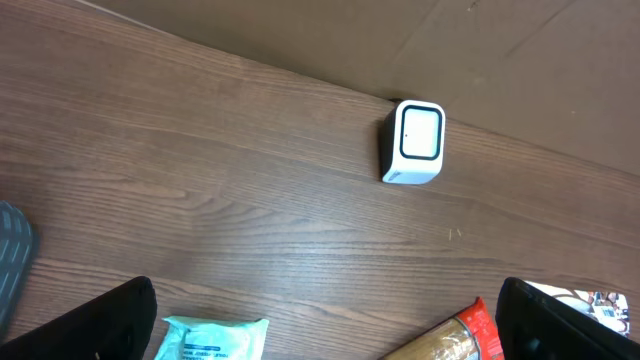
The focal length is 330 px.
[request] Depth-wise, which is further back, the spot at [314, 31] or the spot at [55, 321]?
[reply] the spot at [314, 31]
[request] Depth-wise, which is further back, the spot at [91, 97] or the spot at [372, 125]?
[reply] the spot at [372, 125]
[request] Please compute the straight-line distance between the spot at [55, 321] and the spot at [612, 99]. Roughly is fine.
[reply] 0.71 m
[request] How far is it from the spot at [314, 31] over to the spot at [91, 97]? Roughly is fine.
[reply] 0.35 m
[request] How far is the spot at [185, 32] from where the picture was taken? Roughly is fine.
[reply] 0.54 m
